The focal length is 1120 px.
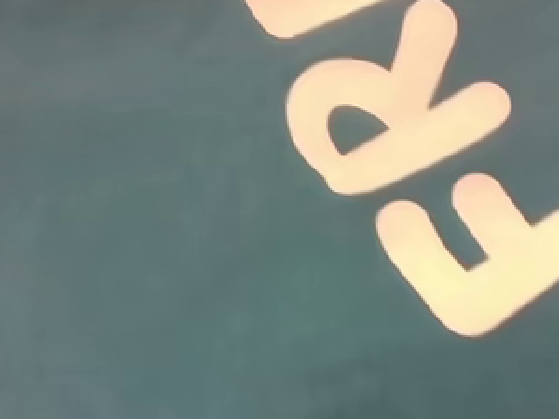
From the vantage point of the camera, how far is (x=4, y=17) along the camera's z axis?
241mm

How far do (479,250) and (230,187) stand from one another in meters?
0.056

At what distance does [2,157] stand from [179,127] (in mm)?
37

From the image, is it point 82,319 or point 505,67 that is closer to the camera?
point 82,319

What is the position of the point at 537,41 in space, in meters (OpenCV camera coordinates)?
(0.060, -0.039, 0.265)

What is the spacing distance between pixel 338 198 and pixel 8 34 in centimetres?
7.7

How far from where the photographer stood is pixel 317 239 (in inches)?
9.39

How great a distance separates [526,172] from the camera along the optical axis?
25.3cm

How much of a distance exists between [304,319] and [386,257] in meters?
0.023

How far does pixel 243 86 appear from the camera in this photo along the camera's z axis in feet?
0.810

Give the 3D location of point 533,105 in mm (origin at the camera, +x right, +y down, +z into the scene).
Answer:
(58, -24, 259)

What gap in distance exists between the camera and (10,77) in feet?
0.779

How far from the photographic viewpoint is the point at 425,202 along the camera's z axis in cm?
24.6

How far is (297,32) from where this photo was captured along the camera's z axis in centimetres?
25.4

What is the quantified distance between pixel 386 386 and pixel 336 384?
11 millimetres

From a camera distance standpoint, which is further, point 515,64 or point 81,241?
point 515,64

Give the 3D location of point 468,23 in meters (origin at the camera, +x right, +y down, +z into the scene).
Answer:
(0.044, -0.043, 0.263)

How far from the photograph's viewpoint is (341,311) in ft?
0.768

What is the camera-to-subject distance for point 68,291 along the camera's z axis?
0.225 metres

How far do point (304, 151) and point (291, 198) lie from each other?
11 mm
